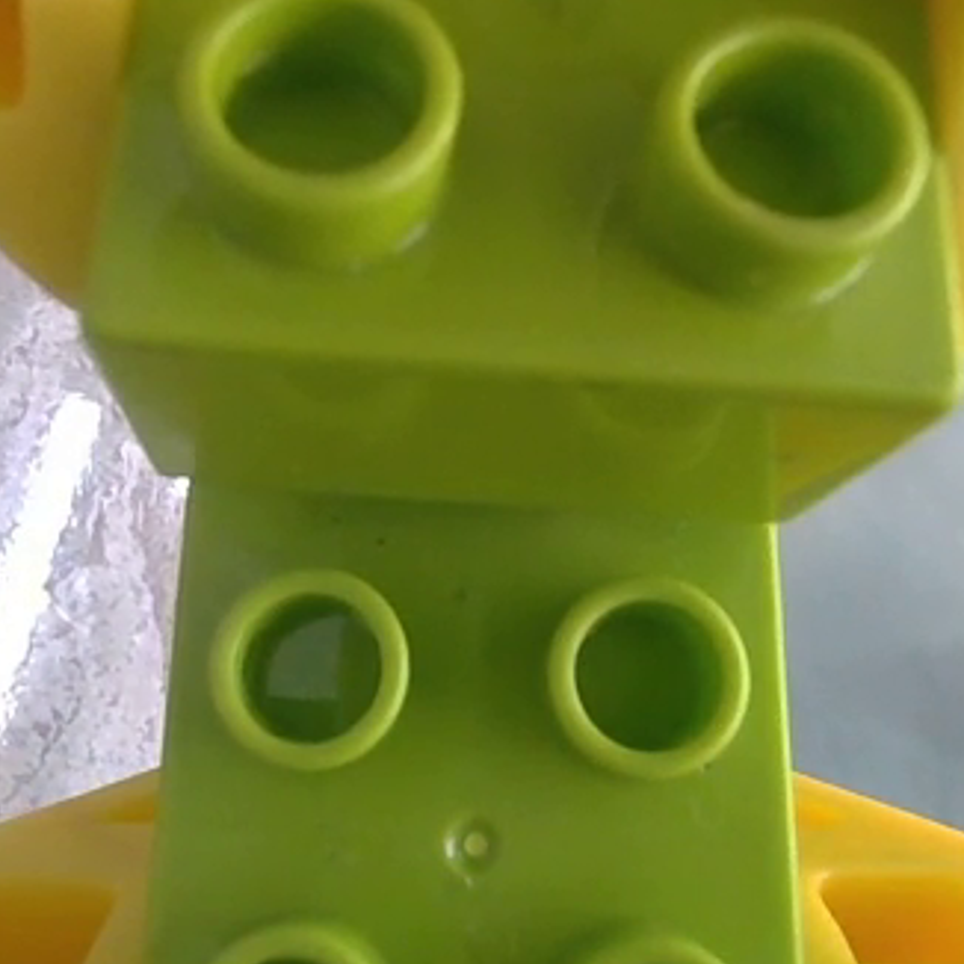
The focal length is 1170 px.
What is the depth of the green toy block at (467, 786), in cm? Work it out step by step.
True size: about 3.0 cm
Endpoints: (164, 786), (788, 786)
Size in the image = 788 - 164 = 624 px
Distance = focal length * true size / size in the image = 1170 * 3.0 / 624 = 5.6 cm
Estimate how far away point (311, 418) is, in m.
0.047
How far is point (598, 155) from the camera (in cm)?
4.3
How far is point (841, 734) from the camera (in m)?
0.377
